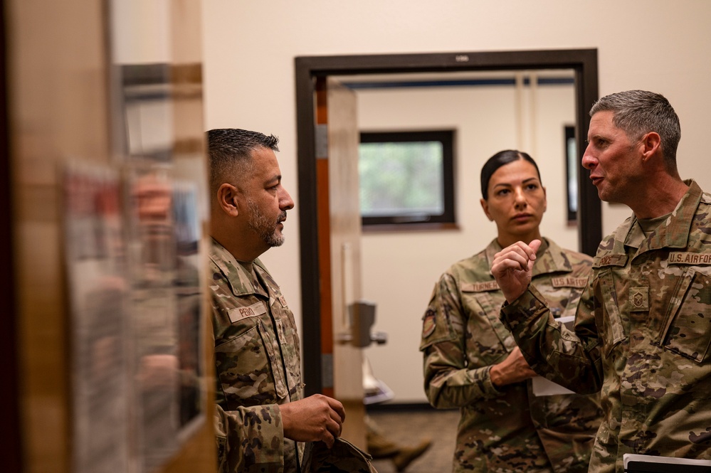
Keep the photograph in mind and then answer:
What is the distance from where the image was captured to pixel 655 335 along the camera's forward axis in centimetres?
150

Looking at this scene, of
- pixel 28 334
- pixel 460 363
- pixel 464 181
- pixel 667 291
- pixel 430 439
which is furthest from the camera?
pixel 464 181

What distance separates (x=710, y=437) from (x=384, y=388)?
337 centimetres

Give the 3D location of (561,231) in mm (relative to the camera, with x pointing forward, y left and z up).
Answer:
(5836, -1774, 43)

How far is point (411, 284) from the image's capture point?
5.91 metres

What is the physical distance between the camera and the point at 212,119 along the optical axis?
2.58m

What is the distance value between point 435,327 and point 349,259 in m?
1.02

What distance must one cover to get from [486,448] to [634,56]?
154 cm

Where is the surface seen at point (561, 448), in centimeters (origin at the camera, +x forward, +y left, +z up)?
(198, -60, -62)

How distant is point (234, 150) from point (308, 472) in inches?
31.4

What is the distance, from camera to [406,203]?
6254 millimetres

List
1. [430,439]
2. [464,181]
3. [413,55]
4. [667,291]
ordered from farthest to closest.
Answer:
[464,181] → [430,439] → [413,55] → [667,291]

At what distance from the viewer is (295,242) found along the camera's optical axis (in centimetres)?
257

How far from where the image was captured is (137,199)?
0.64 m

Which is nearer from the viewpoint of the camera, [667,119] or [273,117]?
[667,119]

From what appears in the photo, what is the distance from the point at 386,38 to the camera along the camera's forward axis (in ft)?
8.36

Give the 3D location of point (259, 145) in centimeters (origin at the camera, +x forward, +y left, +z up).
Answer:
(176, 25, 24)

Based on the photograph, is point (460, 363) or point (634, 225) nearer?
point (634, 225)

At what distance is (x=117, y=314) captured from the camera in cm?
59

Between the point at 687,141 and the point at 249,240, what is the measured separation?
68.7 inches

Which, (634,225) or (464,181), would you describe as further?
(464,181)

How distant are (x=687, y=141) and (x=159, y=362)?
7.80 ft

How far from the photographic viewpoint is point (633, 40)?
2.53 m
